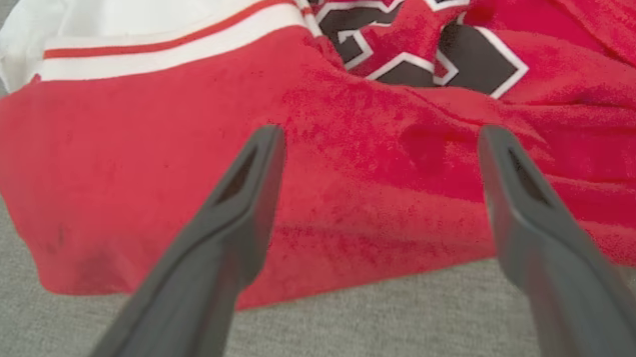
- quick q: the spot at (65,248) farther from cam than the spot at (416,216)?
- yep
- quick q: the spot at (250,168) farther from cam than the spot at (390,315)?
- nope
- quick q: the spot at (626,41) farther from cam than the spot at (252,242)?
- yep
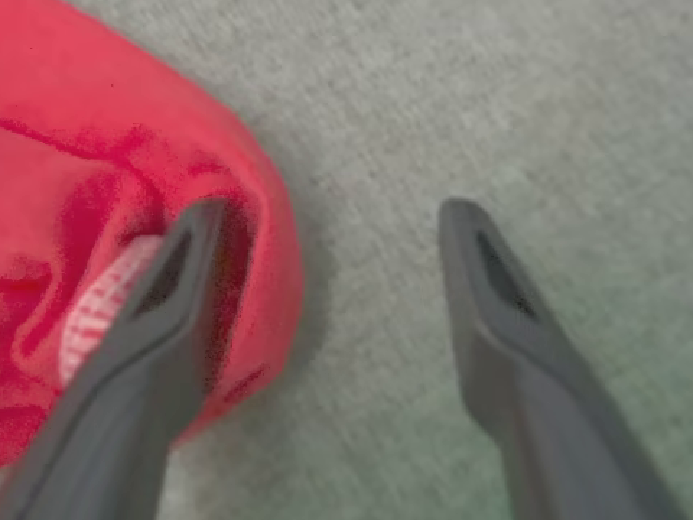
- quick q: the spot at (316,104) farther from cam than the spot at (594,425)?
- yep
